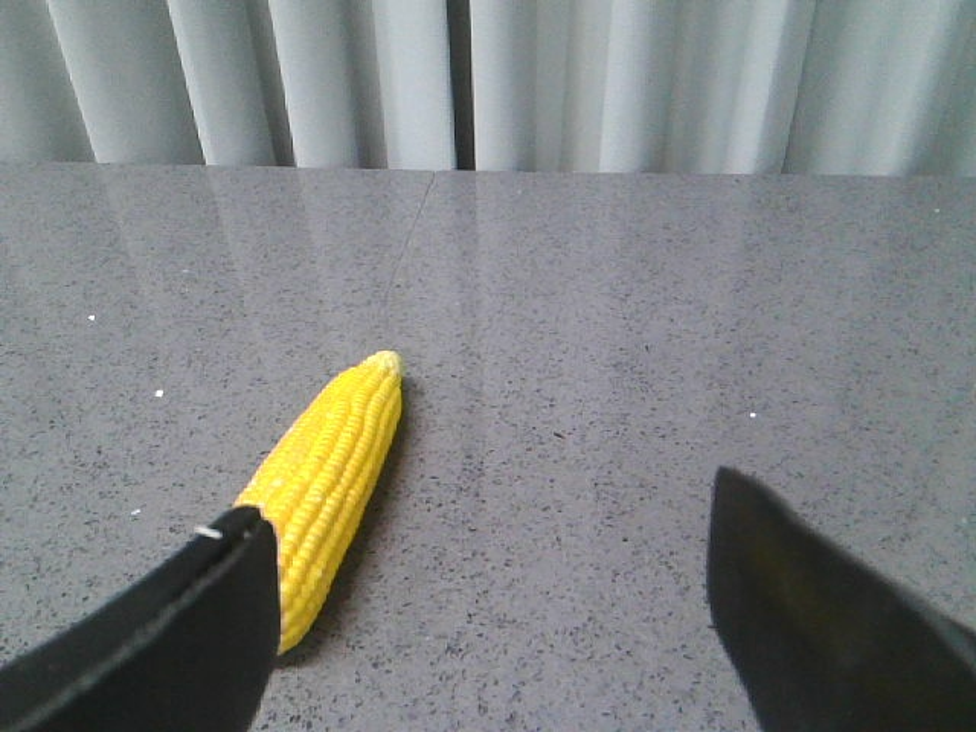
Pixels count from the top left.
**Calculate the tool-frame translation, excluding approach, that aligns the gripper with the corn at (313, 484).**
7.5 centimetres left / 9.2 centimetres down.

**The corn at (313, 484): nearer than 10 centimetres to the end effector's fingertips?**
Nope.

